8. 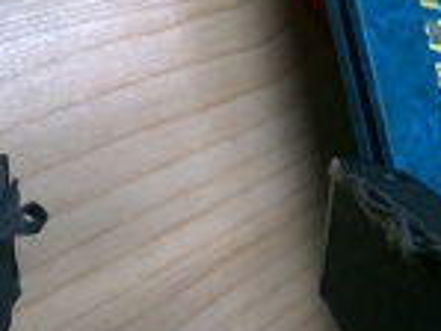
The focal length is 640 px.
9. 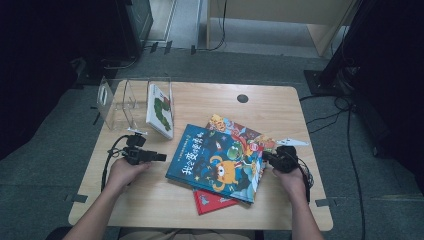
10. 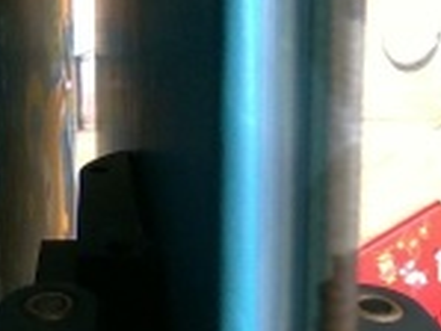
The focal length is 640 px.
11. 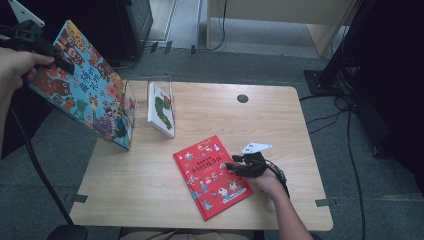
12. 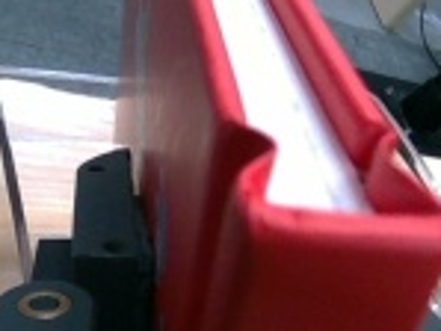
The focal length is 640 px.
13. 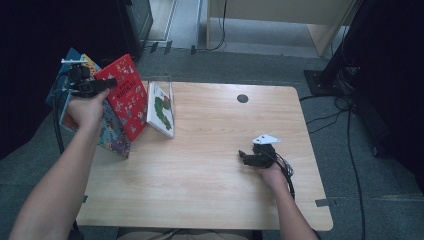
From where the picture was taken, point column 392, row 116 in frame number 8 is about 11.1 cm away.
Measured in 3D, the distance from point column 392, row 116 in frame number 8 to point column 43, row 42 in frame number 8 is 6.2 cm.
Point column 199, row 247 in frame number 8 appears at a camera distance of 12.9 cm.
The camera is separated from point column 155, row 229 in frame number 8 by 12.3 cm.
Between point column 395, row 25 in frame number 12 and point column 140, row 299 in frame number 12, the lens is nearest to point column 140, row 299 in frame number 12.
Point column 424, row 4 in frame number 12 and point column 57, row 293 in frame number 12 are 227.2 cm apart.
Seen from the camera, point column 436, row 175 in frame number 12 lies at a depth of 55.6 cm.
